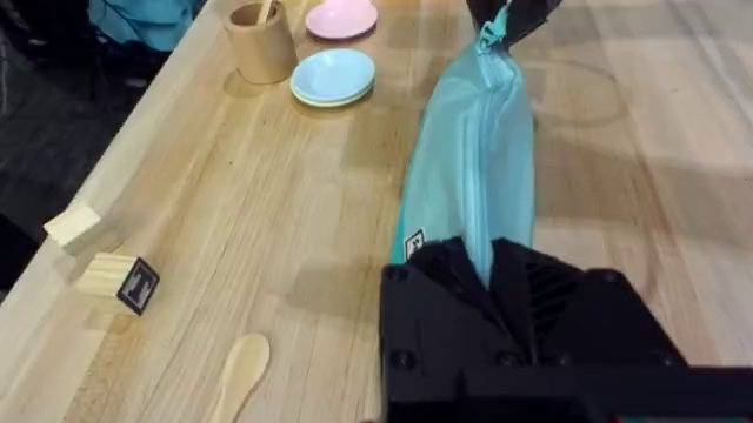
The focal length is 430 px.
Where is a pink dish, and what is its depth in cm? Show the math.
Position in the image: (342, 18)
Edge pixels: (305, 20), (377, 20)
Size in pixels = 377 - 305 = 72 px
Real size ≈ 7.9 cm
Depth = focal length × real size / size in pixels = 430 × 7.9 / 72 = 47.2 cm
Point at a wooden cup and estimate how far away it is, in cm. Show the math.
Position in the image: (261, 44)
Edge pixels: (233, 50), (291, 35)
Size in pixels = √((291 - 233)² + (50 - 35)²) = 60 px
Real size ≈ 5.6 cm
Depth = focal length × real size / size in pixels = 430 × 5.6 / 60 = 40.1 cm
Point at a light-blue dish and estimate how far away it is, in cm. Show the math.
Position in the image: (333, 76)
Edge pixels: (291, 78), (374, 71)
Size in pixels = √((374 - 291)² + (78 - 71)²) = 83 px
Real size ≈ 7.8 cm
Depth = focal length × real size / size in pixels = 430 × 7.8 / 83 = 40.4 cm
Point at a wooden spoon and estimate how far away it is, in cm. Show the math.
Position in the image: (241, 370)
Edge pixels: (222, 371), (254, 387)
Size in pixels = √((254 - 222)² + (387 - 371)²) = 36 px
Real size ≈ 2.2 cm
Depth = focal length × real size / size in pixels = 430 × 2.2 / 36 = 26.3 cm
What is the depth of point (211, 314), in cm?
27.6
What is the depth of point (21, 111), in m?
1.891
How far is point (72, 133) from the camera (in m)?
1.776
